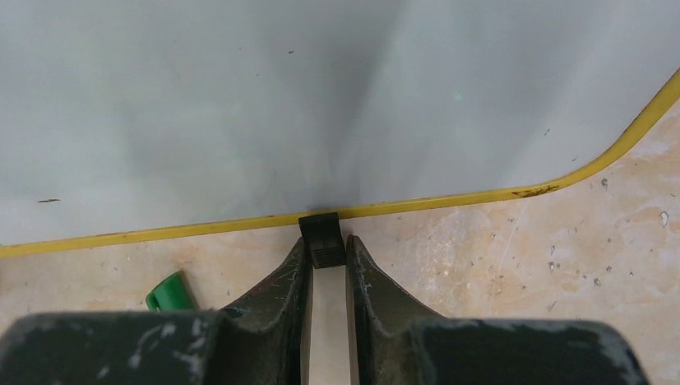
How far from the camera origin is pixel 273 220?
4.75 inches

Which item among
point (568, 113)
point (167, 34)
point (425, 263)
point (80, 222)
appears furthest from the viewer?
point (425, 263)

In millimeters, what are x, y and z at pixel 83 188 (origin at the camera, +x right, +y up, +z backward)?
(-72, 1, -99)

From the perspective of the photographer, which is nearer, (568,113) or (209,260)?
(568,113)

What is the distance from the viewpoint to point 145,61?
0.225 ft

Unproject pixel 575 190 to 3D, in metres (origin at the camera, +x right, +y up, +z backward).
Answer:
(0.101, 0.001, -0.151)

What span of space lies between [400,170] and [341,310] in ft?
0.254

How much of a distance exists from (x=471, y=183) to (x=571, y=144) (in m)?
0.030

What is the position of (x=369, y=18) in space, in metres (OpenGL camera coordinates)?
(0.006, 0.032, -0.066)

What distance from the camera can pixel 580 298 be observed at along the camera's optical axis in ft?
0.501

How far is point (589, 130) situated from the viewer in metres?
0.097

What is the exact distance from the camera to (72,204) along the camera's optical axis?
0.104 metres

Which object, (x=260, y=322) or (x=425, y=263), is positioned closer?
(x=260, y=322)

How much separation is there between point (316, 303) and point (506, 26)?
0.124 metres

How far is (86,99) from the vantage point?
0.245 feet

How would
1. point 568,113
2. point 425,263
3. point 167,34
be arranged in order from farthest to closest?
1. point 425,263
2. point 568,113
3. point 167,34

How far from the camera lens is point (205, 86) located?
75 mm

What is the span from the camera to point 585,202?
151 mm

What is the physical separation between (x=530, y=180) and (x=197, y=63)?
0.103 m

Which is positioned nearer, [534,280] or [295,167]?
[295,167]

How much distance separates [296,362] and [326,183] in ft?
0.166

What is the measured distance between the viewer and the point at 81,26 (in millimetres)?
62

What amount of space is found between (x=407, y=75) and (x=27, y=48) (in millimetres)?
73
